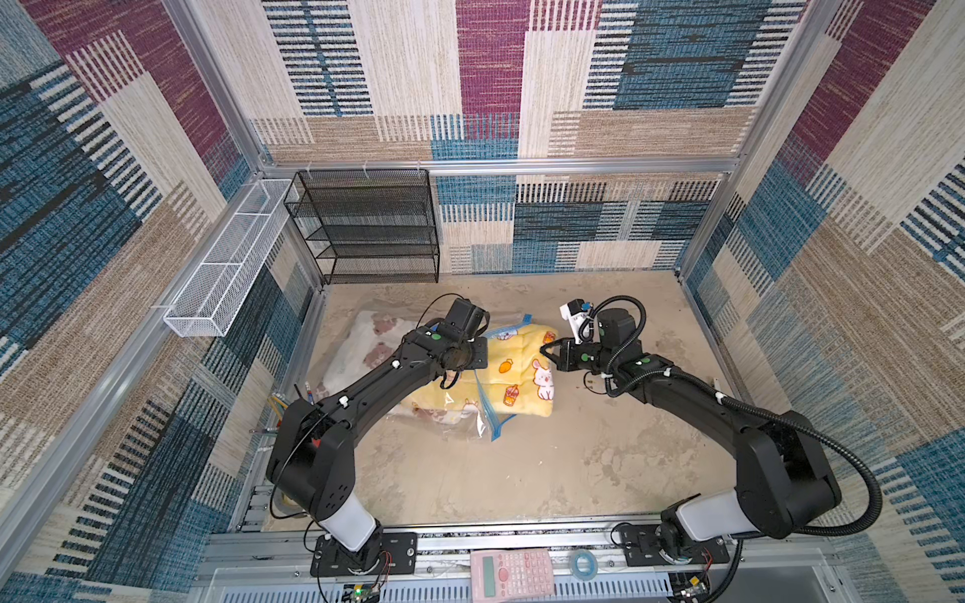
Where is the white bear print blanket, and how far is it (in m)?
(373, 333), 1.039 m
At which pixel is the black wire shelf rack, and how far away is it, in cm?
(359, 228), 112.5 cm
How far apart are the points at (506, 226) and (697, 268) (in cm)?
61.5
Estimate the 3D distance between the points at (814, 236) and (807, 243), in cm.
2.0
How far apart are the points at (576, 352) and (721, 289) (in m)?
0.589
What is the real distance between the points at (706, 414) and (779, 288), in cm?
52.6
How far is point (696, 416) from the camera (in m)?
0.544
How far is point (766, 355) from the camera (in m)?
0.911
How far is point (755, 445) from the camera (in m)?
0.441
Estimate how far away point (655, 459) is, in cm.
86.6
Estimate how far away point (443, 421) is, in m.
0.902
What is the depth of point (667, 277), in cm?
123.8
